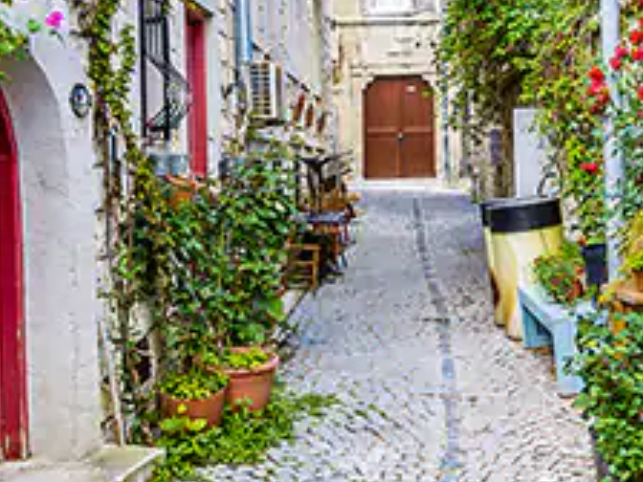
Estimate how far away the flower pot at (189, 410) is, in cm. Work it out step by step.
Endpoints: (161, 408), (225, 403)
True span ≈ 38.9 cm
Apparent span = √((225 - 161)² + (408 - 403)²) = 64 px
Focal length ≈ 920 px
Depth = focal length · true span / apparent span = 920 · 38.9 / 64 = 559.2 cm
